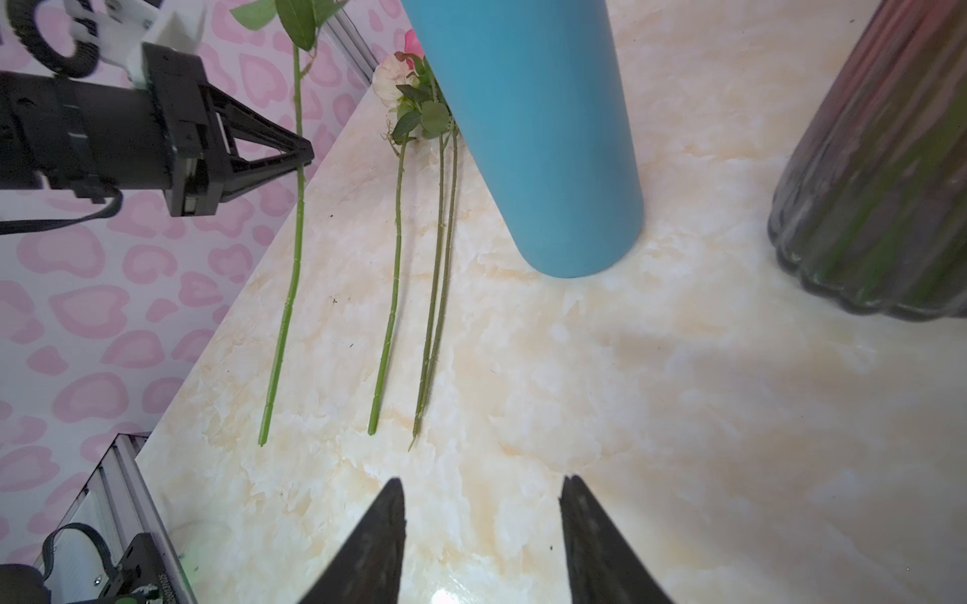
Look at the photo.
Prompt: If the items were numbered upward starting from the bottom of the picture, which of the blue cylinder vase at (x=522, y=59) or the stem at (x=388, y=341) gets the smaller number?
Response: The stem

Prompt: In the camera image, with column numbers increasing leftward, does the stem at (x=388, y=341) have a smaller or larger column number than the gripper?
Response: Larger

